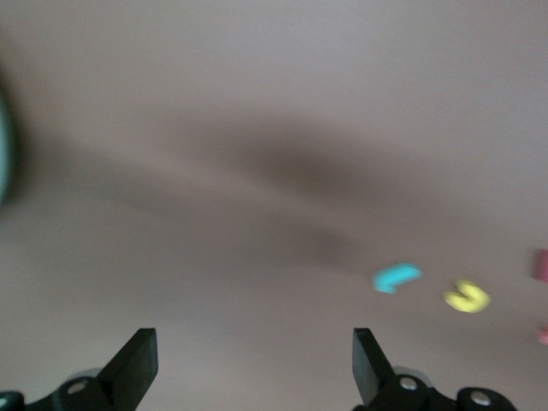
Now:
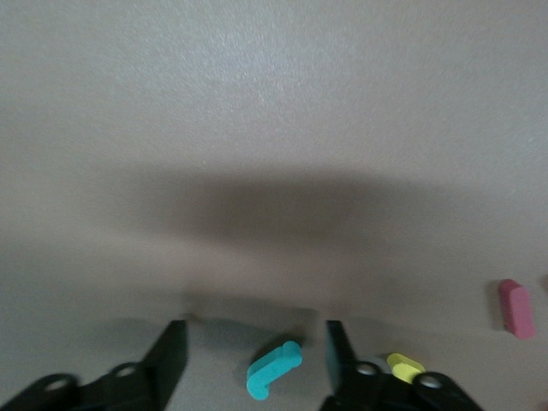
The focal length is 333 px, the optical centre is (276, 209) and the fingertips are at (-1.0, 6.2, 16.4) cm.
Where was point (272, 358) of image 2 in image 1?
[399, 269]
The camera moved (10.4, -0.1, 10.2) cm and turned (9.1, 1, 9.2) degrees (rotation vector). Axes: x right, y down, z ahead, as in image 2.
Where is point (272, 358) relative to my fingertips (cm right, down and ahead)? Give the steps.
In image 1: (399, 269)
Lens distortion: small
With the camera's turn undone = (399, 269) rotated by (-9.1, -1, -9.2) degrees = (409, 304)
Shift in x = 409 - 272 = 137 px
Pixels from centre = 409 - 276 = 133 px
Depth = (focal length * move right - pixels from centre * move ahead) / shift = (333 * 10.4 - 133 * 10.2) / 137 = (3463.2 - 1356.6) / 137 = 2106.6 / 137 = 15.4 cm
Right of the camera = (x - centre x) * depth / focal length = (272 - 276) * 15.4 / 333 = -0.2 cm
Down from the camera = (y - centre y) * depth / focal length = (358 - 209) * 15.4 / 333 = 6.9 cm
Offset = (right, down, depth) - fingertips = (-0.2, 6.9, 15.4) - (-1.0, 6.2, 16.4) = (0.8, 0.7, -1.0) cm
Is that point where the fingertips would close? yes
